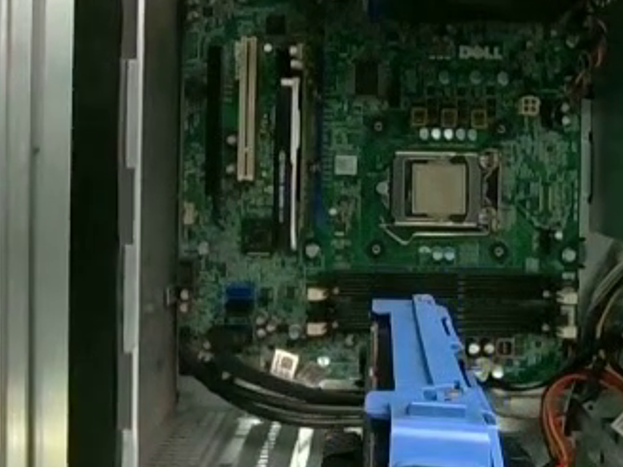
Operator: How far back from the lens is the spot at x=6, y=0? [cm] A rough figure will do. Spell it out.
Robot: forty-eight centimetres
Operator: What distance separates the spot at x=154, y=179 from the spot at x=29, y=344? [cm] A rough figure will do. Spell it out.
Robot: sixteen centimetres
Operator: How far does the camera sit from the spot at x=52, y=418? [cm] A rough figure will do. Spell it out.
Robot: fifty centimetres
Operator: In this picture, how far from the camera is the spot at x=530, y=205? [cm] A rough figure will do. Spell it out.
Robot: forty-five centimetres
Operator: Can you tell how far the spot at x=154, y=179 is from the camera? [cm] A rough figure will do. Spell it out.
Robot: forty-two centimetres
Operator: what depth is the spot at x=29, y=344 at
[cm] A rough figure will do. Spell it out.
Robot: fifty centimetres
